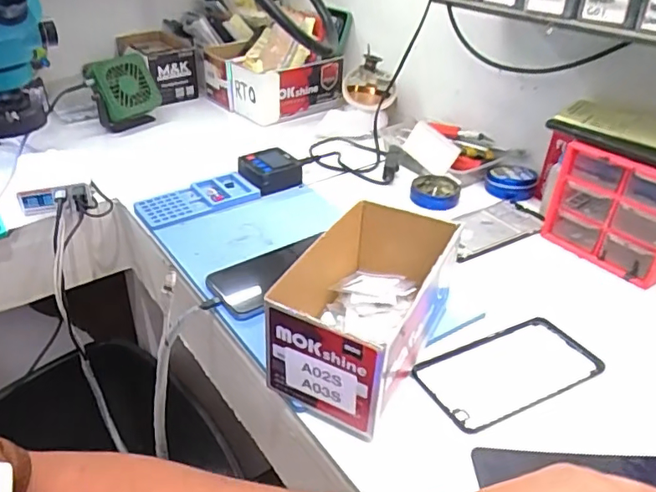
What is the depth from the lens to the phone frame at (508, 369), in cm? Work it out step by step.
Opposite edges: (411, 375), (604, 364)
True span parallel to the image plane ≈ 16.7 cm
Apparent span = √((604 - 411)² + (375 - 364)²) = 193 px
Focal length ≈ 540 px
Depth = focal length · true span / apparent span = 540 · 16.7 / 193 = 46.7 cm
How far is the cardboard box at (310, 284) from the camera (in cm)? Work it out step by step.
Opposite edges: (424, 215), (319, 416)
True span parallel to the image plane ≈ 19.2 cm
Apparent span = √((424 - 319)² + (416 - 215)²) = 227 px
Depth = focal length · true span / apparent span = 540 · 19.2 / 227 = 45.7 cm
